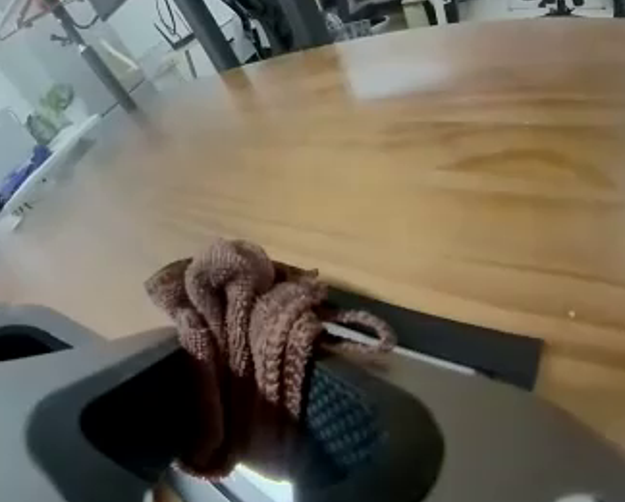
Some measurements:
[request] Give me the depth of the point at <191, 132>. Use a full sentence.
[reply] Relative to the camera, the point at <191, 132> sits at a depth of 350 mm.
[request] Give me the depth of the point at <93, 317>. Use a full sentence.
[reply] Relative to the camera, the point at <93, 317> sits at a depth of 200 mm.
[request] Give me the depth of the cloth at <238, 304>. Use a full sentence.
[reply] Relative to the camera, the cloth at <238, 304> sits at a depth of 91 mm.
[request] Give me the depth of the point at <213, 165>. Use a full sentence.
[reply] Relative to the camera, the point at <213, 165> sits at a depth of 271 mm.
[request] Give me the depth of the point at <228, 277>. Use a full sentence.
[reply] Relative to the camera, the point at <228, 277> sits at a depth of 91 mm.
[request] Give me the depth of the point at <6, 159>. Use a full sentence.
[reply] Relative to the camera, the point at <6, 159> sits at a depth of 659 mm.
